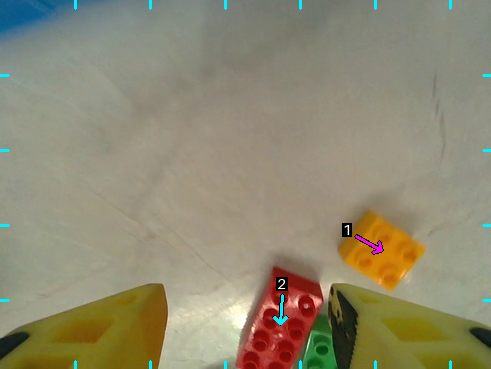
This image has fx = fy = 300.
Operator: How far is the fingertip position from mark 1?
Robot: Looks like 0.103 m.
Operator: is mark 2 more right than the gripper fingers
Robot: Yes.
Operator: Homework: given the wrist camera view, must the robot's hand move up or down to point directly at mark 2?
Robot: Looks like down.
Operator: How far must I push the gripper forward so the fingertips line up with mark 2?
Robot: 0.054 m.
